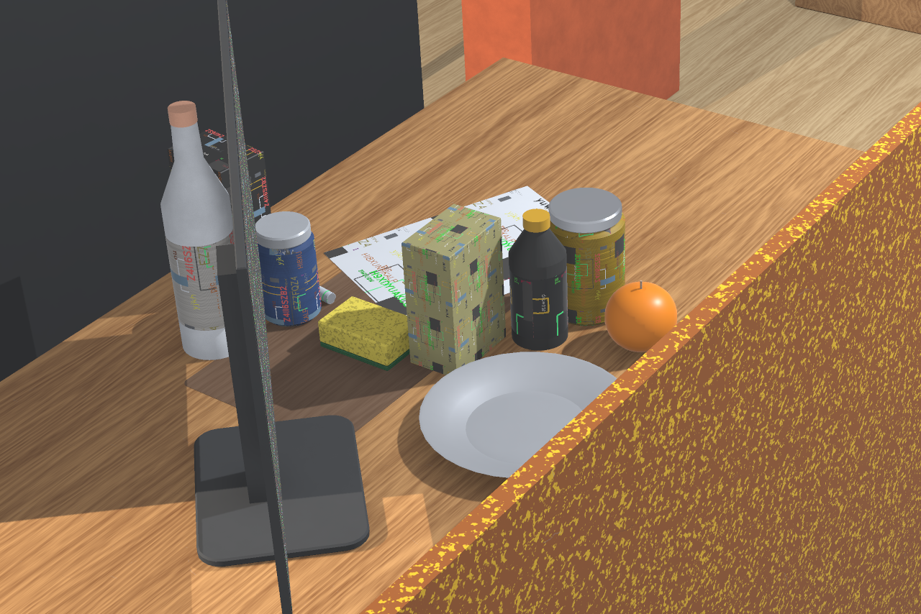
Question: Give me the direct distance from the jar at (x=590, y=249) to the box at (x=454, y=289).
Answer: That's roughly 17cm.

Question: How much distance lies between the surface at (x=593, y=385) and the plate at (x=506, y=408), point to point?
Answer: That's roughly 10cm.

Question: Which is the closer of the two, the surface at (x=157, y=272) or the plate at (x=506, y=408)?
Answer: Looks like the plate at (x=506, y=408).

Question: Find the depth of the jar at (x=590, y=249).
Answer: 206cm from the camera.

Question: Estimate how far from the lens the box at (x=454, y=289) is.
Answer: About 199cm from the camera.

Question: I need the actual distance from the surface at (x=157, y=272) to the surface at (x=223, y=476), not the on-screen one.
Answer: They're about 66cm apart.

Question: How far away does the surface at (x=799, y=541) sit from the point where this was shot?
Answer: Close to 180cm.

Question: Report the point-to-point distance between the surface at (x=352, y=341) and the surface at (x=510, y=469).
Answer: Just about 29cm.

